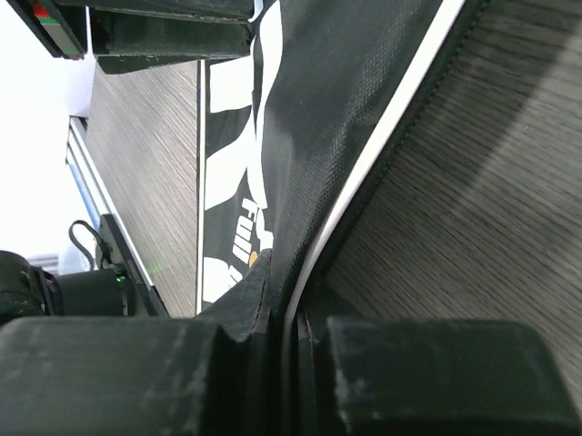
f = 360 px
Q1. Please tell me the depth of the surface at (83, 35) as seen from the camera.
A1. 16.0 cm

Q2. the surface at (488, 214) further than 5 cm from cam
True or false?
A2. true

Q3. The surface at (251, 285) or the surface at (29, 235), which one's closer?
A3. the surface at (251, 285)

Q4. Is the surface at (548, 41) more distant from the camera than 5 cm? True or false?
A4. true

Q5. Work out how far the surface at (516, 193) is from the camera's viewpoint.
A5. 10.9 cm

Q6. How far does the surface at (467, 254) lie from the point of view of this shot?
A6. 12.1 cm

